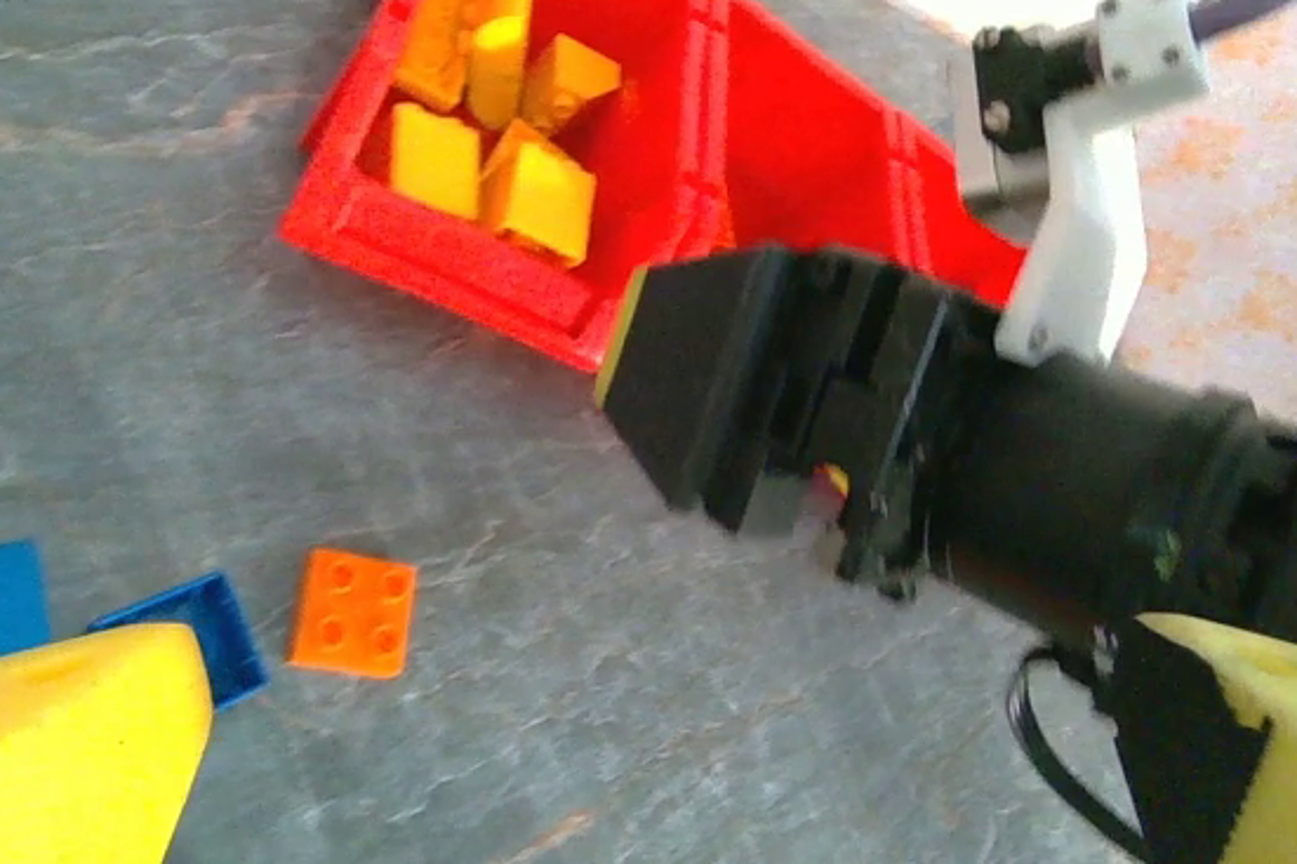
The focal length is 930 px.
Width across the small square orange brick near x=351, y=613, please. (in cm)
3.3 cm
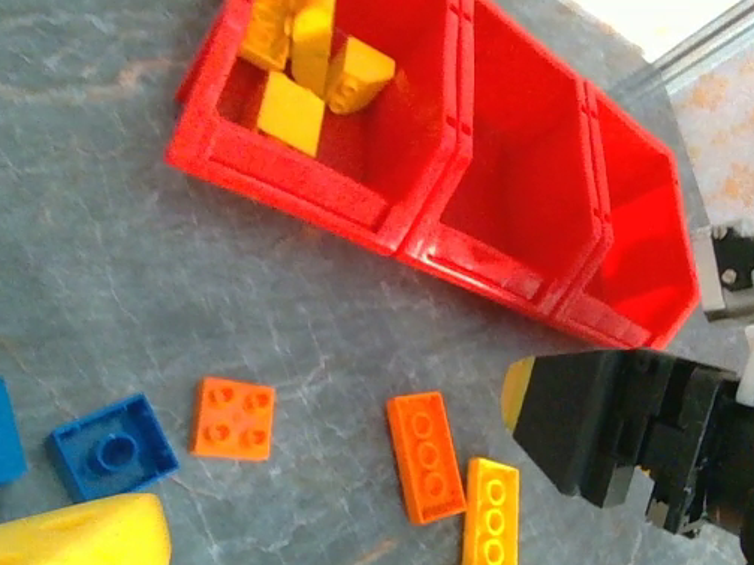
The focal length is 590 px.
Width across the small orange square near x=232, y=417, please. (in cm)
3.3 cm
